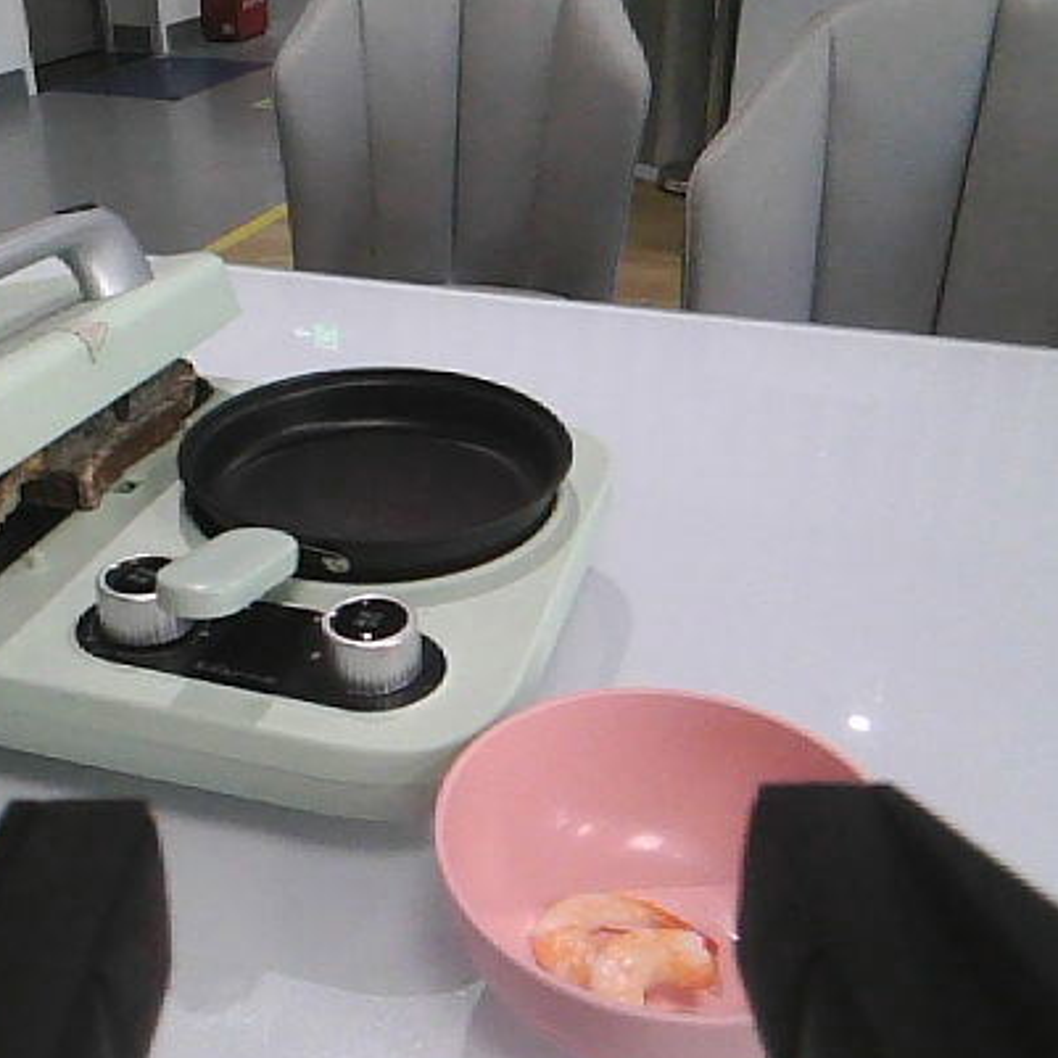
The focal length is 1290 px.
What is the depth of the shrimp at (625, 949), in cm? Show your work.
Real size ≈ 5.2 cm
Endpoints: (534, 949), (713, 949)
Size in pixels = 713 - 534 = 179 px
Distance from the camera = focal length × real size / size in pixels = 1290 × 5.2 / 179 = 37.5 cm
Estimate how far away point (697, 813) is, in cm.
41.4
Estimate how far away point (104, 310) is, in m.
0.518
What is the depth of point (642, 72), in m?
1.594
